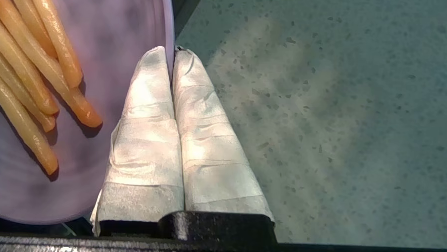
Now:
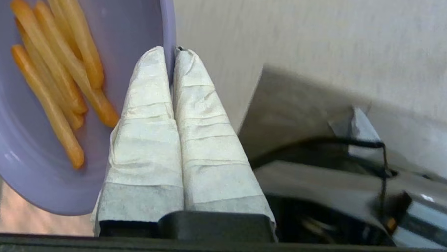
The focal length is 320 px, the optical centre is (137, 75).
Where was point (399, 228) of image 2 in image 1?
out of view
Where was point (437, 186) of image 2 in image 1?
out of view
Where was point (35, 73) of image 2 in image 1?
moved
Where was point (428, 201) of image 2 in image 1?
out of view
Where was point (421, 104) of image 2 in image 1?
out of view
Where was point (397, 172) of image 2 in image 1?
out of view
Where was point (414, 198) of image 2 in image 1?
out of view
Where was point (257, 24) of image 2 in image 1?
out of view
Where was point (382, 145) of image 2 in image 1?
out of view
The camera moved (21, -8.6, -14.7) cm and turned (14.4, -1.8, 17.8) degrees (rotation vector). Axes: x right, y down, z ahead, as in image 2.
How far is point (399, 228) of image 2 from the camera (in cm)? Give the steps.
In image 1: out of view, so can't triangulate
Depth ≈ 65.8 cm
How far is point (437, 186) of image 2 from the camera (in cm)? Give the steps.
In image 1: out of view, so can't triangulate
Depth ≈ 68.9 cm
